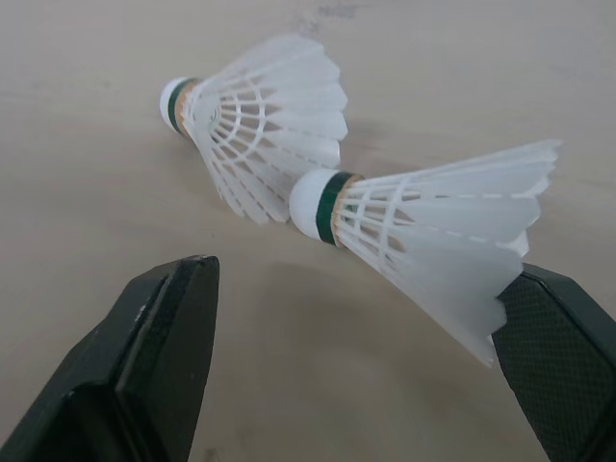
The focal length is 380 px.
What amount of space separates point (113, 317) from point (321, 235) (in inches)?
2.76

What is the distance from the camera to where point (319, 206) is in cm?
12.0

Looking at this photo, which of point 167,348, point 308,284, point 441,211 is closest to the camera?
point 167,348

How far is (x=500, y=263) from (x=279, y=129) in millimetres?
102

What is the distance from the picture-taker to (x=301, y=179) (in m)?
0.135

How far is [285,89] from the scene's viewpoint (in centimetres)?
15.0

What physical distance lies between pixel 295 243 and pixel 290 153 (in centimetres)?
3.7

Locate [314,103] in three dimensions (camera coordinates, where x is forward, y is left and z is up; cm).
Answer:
(15.2, -0.2, 5.2)

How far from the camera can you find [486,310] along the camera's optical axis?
0.083m

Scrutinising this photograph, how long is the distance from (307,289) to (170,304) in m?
0.068

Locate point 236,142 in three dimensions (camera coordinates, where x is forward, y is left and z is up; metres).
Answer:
(0.150, 0.029, 0.036)

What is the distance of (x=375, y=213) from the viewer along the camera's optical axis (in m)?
0.109

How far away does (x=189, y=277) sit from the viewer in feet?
0.251

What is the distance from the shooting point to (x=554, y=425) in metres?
0.068

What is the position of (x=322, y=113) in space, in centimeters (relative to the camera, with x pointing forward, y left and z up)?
(15.2, -0.6, 4.9)

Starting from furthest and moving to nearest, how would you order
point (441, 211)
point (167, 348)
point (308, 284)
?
point (308, 284)
point (441, 211)
point (167, 348)

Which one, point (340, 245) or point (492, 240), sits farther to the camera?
point (340, 245)

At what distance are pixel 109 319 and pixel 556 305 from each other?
0.258ft

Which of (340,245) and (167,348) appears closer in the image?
(167,348)

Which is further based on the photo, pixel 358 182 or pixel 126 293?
pixel 358 182

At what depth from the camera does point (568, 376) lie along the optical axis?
64 millimetres

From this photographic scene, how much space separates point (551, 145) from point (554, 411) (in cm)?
5.9

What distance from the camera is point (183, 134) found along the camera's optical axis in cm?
17.4
